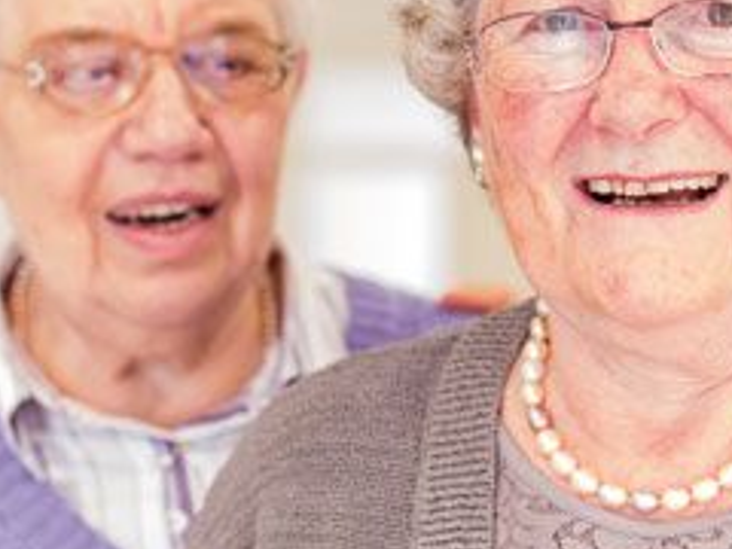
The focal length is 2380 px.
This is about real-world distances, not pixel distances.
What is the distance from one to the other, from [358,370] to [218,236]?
1.30ft

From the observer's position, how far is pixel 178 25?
212 centimetres

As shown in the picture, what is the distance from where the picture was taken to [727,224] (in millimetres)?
1550

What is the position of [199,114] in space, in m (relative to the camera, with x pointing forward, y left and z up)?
(2.13, 0.15, 0.14)

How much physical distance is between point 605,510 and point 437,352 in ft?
0.70

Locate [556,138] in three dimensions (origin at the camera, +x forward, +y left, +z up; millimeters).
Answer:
(1577, -127, 90)

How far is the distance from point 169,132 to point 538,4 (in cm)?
59

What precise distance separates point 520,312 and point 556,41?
0.27m

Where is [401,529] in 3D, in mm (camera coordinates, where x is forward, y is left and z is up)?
(1677, -25, -178)

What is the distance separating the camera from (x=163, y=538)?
2.11m

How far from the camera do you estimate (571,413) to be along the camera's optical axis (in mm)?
1672

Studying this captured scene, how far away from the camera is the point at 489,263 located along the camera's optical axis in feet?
32.2

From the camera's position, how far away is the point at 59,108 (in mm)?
2127

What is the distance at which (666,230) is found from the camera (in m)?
1.54

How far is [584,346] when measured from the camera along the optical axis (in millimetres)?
1658

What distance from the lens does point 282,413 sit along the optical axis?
1.79 m

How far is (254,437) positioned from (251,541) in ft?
0.29

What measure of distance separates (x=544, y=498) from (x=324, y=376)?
0.23m
